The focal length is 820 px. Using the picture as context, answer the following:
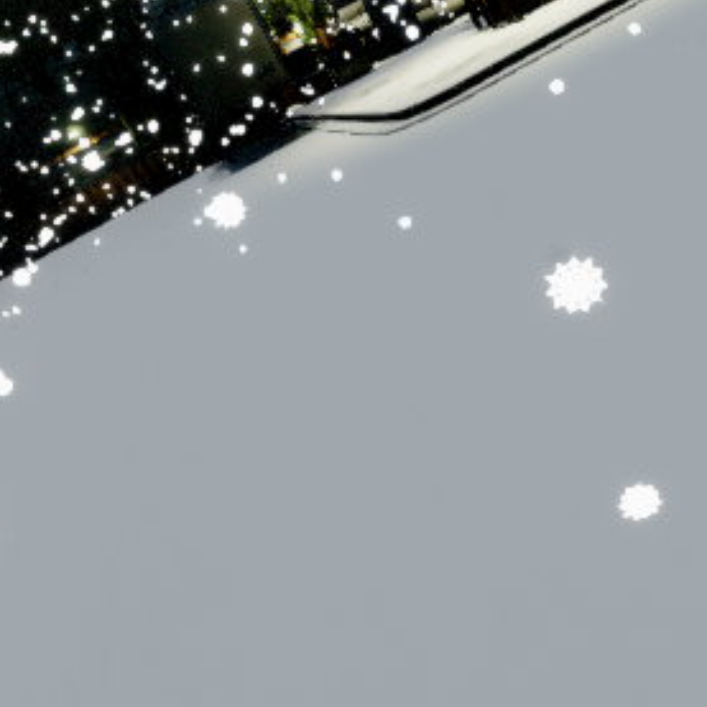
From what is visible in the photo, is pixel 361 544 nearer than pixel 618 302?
Yes

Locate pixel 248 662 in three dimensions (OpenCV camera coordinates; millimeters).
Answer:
(-420, 1273, 3437)

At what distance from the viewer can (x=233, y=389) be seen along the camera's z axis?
21.7ft

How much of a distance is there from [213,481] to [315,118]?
20341mm

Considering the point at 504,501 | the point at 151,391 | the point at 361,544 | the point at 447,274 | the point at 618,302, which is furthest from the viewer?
the point at 151,391

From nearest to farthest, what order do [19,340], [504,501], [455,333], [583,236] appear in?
[504,501], [455,333], [583,236], [19,340]

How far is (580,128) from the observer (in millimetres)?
8498

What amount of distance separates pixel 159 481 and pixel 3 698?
1.77 metres

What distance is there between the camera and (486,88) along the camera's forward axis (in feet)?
46.6

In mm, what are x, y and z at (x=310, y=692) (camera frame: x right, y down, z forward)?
(-150, 1262, 3086)

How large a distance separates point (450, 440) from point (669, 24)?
9.59m

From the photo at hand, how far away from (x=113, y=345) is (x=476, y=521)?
772 cm

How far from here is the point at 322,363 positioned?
6.10 metres

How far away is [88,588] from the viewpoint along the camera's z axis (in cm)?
479

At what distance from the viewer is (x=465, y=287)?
19.7ft

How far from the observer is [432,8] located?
33659 millimetres

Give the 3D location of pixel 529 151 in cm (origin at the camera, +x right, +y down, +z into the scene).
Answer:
(193, -220, 871)

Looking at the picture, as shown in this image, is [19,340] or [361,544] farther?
[19,340]

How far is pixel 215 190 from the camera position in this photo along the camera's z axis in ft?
68.8

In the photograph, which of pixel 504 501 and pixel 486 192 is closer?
pixel 504 501

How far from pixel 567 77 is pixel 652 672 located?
34.4 ft

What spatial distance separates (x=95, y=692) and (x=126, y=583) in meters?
0.83

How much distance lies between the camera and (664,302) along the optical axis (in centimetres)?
434
